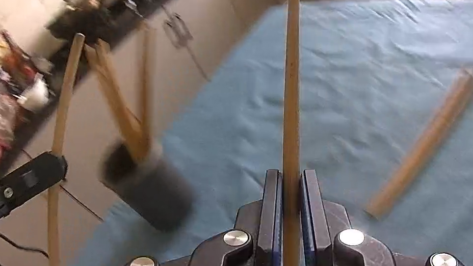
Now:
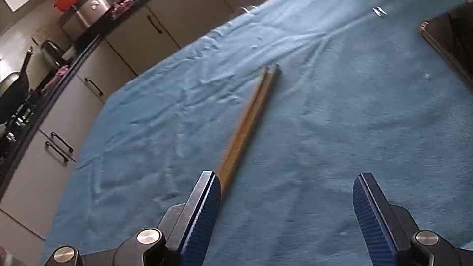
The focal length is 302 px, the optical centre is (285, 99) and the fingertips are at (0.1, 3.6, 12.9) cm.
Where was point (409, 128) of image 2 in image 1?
out of view
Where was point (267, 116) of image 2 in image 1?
[466, 113]
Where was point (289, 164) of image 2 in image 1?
out of view
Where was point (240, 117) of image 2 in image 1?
[442, 102]
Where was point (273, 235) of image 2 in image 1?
[454, 215]
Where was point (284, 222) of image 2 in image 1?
[465, 208]
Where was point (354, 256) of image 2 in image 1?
out of view
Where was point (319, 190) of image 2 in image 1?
out of view
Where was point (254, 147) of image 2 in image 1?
[450, 135]
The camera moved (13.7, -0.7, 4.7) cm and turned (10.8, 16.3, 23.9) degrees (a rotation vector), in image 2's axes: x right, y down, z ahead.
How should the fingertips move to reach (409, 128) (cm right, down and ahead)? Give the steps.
Same point in image 1: out of view, so can't triangulate
Depth: about 21.6 cm
Right of the camera: about 9.5 cm
Down from the camera: about 2.2 cm
Offset = (right, down, depth) - fingertips = (9.5, 2.2, 21.6) - (0.1, 3.6, 12.9) = (9.4, -1.4, 8.7) cm
Would the fingertips close on that exact spot? no
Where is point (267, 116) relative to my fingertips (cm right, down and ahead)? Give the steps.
Same point in image 1: (466, 113)
Lens distortion: too large to triangulate
Depth: about 30.7 cm
Right of the camera = (x - centre x) * depth / focal length = (267 - 285) * 30.7 / 302 = -1.8 cm
Down from the camera = (y - centre y) * depth / focal length = (116 - 99) * 30.7 / 302 = 1.7 cm
Offset = (right, down, depth) - fingertips = (-1.8, 1.7, 30.7) - (0.1, 3.6, 12.9) = (-1.9, -1.9, 17.8) cm
Would the fingertips close on that exact spot? no
